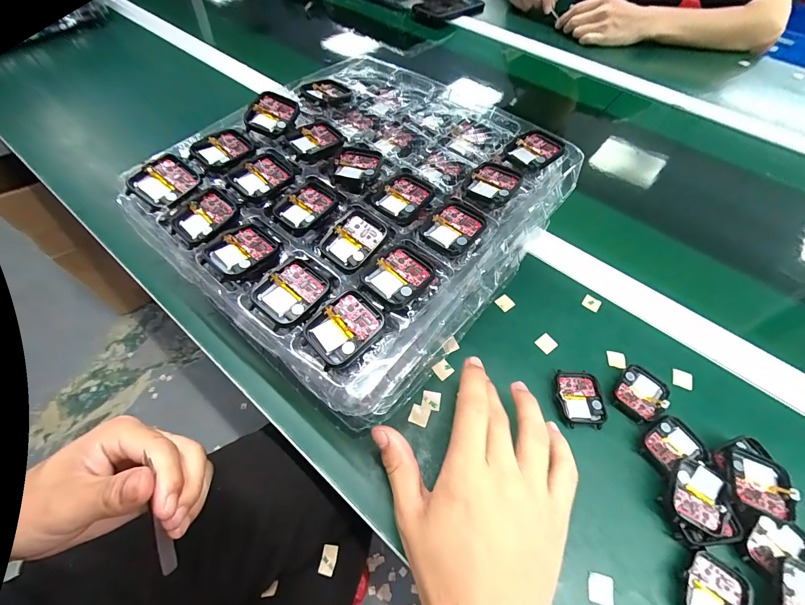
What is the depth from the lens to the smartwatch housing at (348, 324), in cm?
20.5
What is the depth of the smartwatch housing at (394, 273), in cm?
22.4
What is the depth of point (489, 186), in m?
0.26
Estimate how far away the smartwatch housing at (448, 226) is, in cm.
25.0
